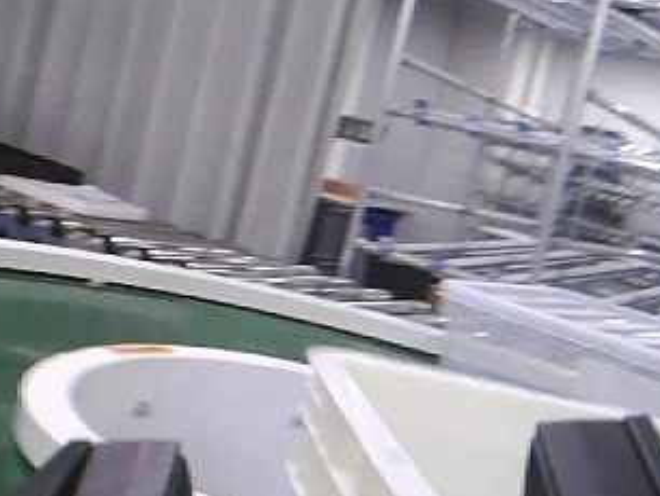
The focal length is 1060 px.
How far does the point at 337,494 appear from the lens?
37.7 centimetres

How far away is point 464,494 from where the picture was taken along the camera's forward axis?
1.541 feet

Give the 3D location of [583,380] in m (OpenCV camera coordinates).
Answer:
(0.295, 0.155, 1.243)

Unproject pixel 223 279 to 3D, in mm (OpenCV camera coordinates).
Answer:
(-184, 54, 1827)

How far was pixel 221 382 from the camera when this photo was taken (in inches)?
48.61

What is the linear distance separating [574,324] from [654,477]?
1203 mm

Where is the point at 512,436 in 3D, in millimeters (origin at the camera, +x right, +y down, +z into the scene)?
(80, 83, 471)

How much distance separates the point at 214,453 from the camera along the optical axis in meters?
1.228

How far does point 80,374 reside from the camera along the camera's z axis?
103.5cm

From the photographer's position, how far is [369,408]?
38.7 cm

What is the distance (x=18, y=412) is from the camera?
0.995m

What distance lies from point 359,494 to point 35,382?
68.1 cm

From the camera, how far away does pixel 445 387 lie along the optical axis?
464mm

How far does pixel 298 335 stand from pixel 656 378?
66.1cm

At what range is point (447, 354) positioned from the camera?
1358 millimetres
